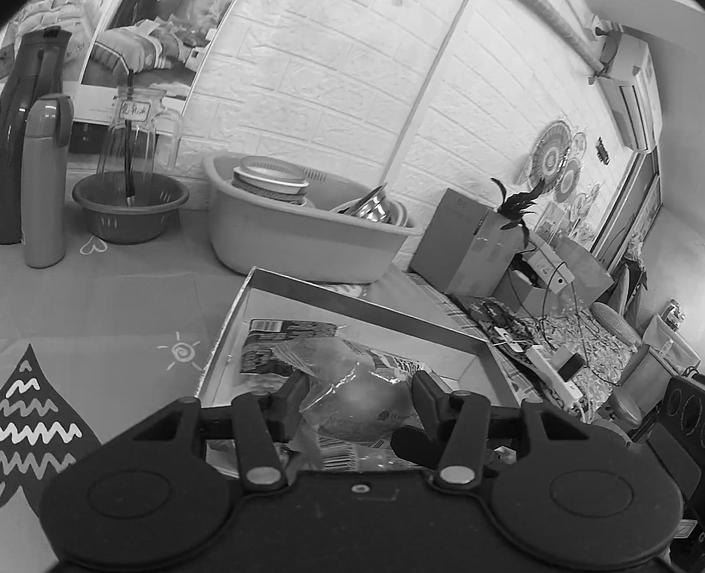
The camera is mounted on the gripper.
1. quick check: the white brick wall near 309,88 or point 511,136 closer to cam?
the white brick wall near 309,88
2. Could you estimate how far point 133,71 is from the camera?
about 30.1 cm
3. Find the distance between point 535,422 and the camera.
about 7.7 cm
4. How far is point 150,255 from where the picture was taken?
about 36.1 cm
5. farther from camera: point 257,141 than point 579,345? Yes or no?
no
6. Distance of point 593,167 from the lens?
about 118.2 cm
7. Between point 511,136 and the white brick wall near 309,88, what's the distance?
about 63.2 cm
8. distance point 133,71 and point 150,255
about 29.0 cm
